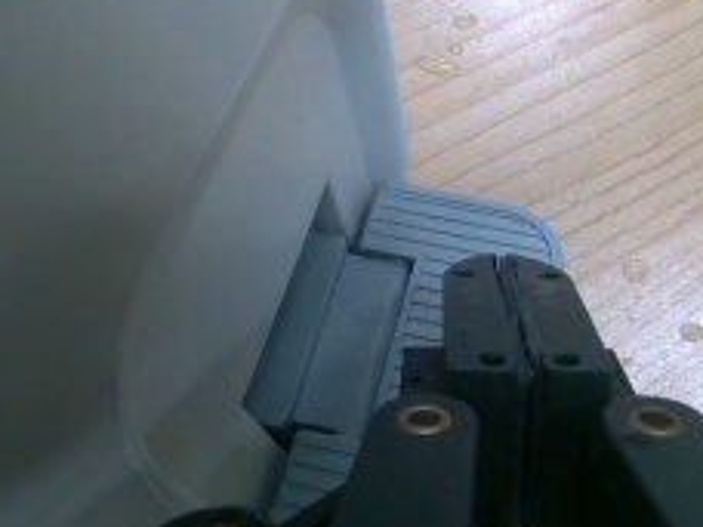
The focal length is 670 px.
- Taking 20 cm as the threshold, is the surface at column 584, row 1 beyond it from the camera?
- No
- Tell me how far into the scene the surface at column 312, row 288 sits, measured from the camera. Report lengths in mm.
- 110 mm
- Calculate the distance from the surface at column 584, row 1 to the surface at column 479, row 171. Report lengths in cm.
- 6.3 cm
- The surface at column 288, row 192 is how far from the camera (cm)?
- 9.8 cm
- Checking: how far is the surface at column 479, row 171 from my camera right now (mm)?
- 147 mm
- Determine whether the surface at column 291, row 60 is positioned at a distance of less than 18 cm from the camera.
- Yes
